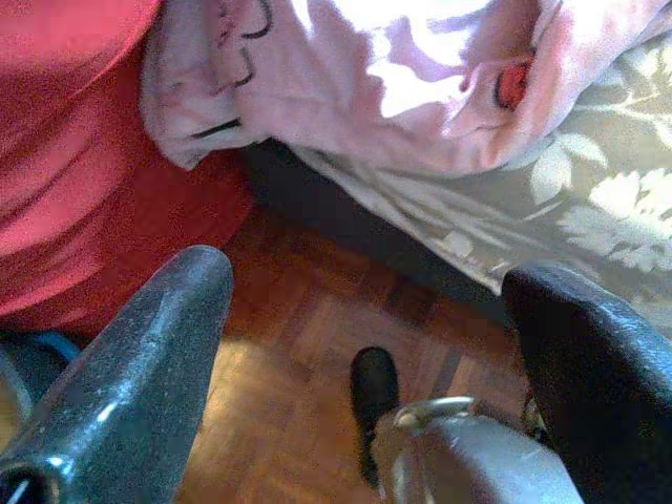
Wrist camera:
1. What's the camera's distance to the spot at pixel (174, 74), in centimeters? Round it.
37 cm
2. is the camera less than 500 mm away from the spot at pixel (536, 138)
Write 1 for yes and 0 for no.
1
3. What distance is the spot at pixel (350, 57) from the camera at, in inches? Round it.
11 in
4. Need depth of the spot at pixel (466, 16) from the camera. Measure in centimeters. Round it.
28 cm
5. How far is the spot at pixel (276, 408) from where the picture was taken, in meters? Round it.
0.64 m
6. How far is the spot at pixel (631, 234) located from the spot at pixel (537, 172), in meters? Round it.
0.09 m
